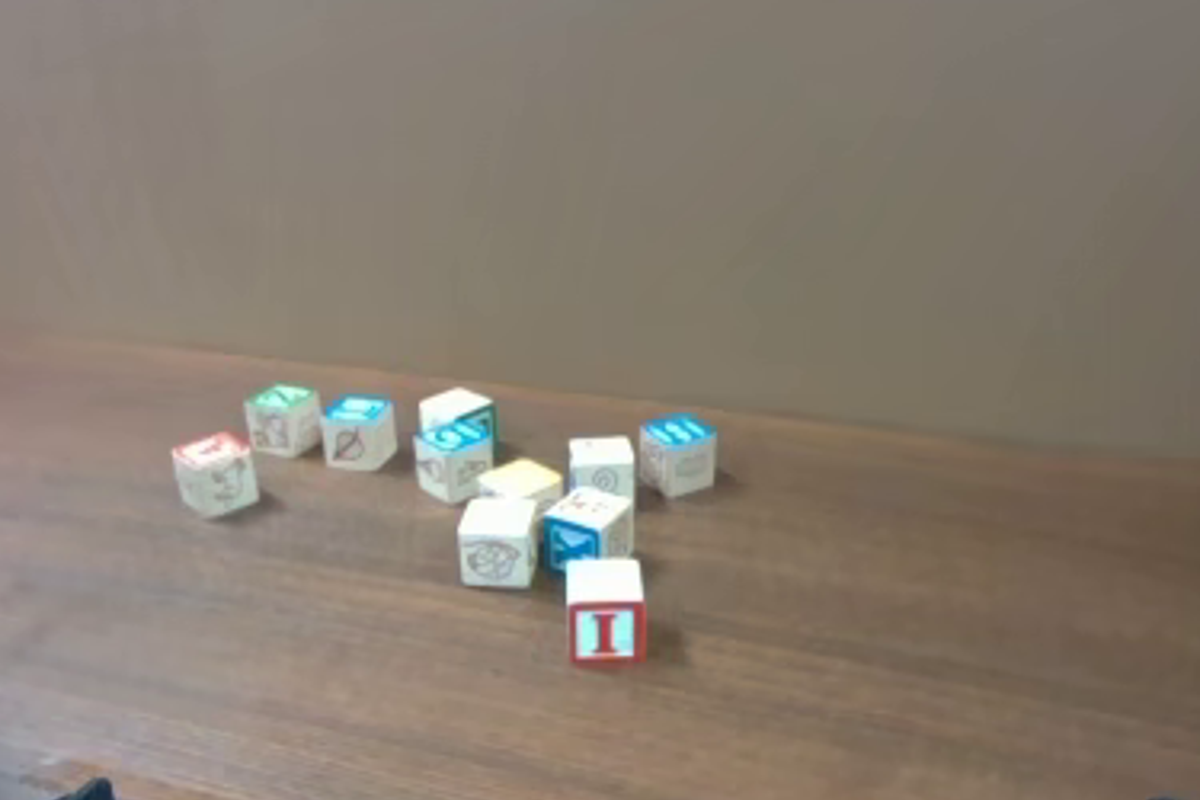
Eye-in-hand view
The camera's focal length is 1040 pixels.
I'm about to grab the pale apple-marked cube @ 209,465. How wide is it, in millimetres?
Somewhere near 37 mm.
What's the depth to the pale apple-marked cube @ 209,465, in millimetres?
Looks like 513 mm.
